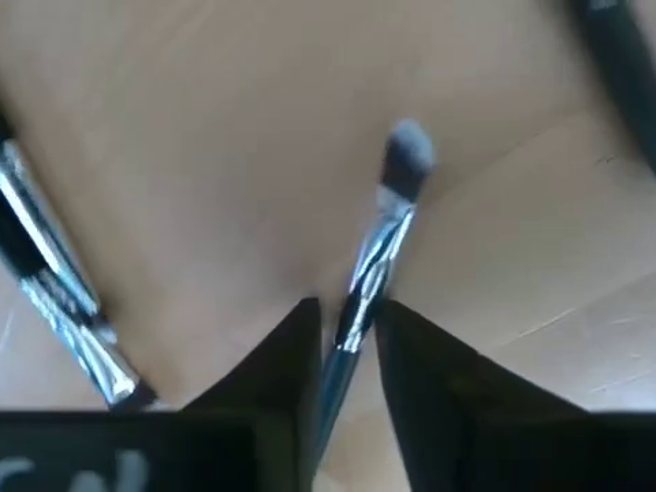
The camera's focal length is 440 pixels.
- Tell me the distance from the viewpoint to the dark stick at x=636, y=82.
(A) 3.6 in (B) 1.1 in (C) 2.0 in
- (A) 3.6 in
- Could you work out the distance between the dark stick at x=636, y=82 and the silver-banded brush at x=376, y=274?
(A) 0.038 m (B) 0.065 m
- (B) 0.065 m
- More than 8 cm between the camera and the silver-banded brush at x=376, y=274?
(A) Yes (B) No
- (A) Yes
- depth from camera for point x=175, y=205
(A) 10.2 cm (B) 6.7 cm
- (A) 10.2 cm
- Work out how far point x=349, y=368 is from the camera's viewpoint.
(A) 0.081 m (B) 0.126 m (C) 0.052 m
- (B) 0.126 m
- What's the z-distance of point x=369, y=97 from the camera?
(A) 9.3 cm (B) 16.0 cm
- (A) 9.3 cm
